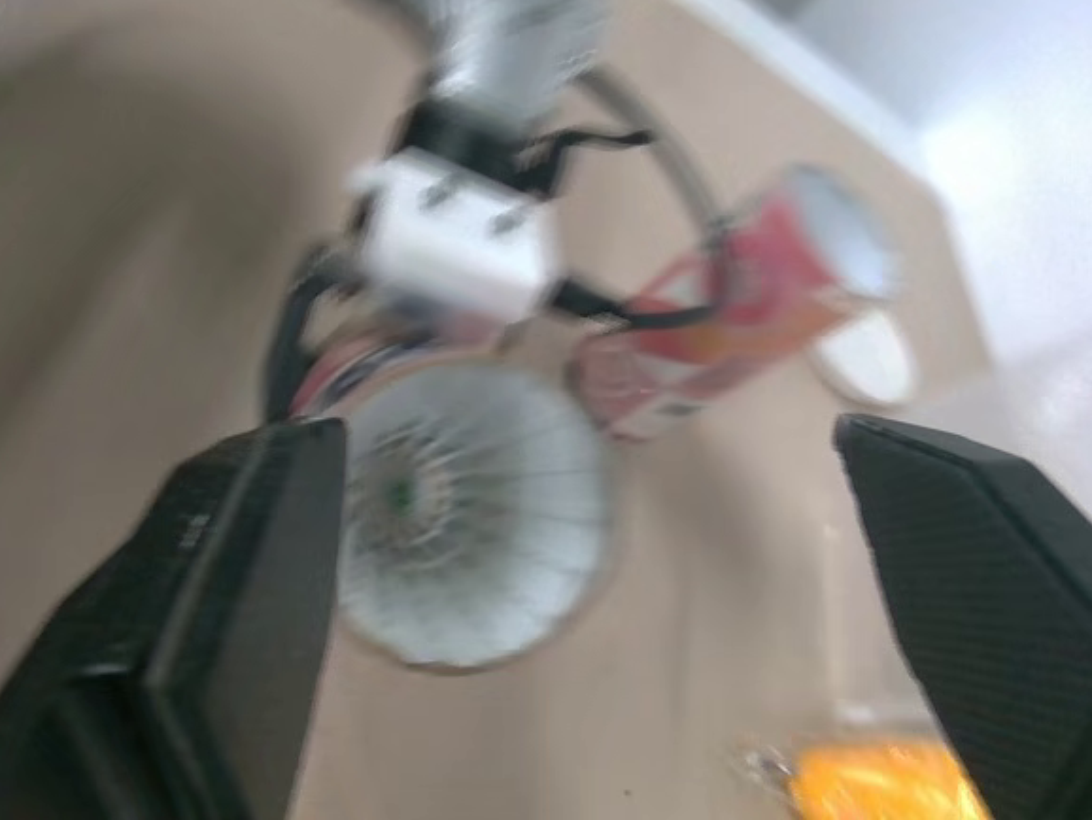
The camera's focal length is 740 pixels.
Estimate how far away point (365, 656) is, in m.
0.253
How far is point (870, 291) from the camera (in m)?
0.272
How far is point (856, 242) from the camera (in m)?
0.281
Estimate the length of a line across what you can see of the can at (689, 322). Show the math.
Physical span: about 15.1 cm
Opposite edges: (579, 388), (872, 215)
Span in pixels = sqrt((872 - 579)^2 + (388 - 215)^2) = 340 px
